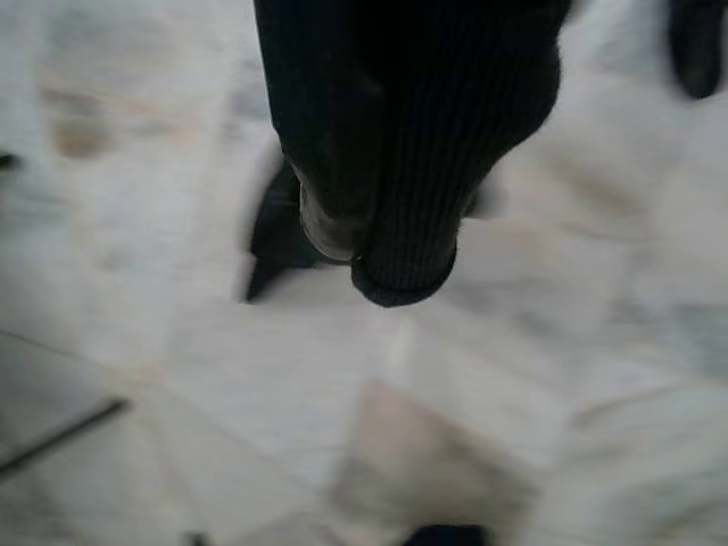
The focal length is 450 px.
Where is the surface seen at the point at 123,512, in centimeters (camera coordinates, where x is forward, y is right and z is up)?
(77.6, -41.0, -40.5)

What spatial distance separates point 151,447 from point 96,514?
17.5cm

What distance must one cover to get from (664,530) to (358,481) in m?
0.491

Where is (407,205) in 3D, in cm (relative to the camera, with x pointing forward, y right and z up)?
(6.5, 0.6, 1.0)

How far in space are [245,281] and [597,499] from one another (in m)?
0.634

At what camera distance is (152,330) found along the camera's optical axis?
71.5 cm

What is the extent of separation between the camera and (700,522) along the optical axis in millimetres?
717

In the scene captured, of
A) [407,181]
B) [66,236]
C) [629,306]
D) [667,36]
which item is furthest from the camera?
[66,236]

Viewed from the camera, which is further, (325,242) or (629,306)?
(629,306)

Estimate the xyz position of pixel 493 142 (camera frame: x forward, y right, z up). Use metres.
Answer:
(0.064, 0.018, 0.019)

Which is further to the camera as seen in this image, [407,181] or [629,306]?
[629,306]

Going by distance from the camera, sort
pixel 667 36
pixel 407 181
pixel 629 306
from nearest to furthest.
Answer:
pixel 407 181 < pixel 667 36 < pixel 629 306

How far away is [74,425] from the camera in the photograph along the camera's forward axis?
29.79 inches

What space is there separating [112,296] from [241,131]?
1.131 ft

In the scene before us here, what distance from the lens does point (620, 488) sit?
2.307 feet

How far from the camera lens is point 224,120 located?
606mm

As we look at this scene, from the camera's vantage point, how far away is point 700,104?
1.697 feet

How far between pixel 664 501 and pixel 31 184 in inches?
43.31

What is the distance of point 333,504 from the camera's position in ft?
2.406

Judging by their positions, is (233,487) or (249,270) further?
(233,487)

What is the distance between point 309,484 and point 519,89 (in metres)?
0.764

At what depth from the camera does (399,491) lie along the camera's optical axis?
71.8 cm

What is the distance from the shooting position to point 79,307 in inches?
28.82
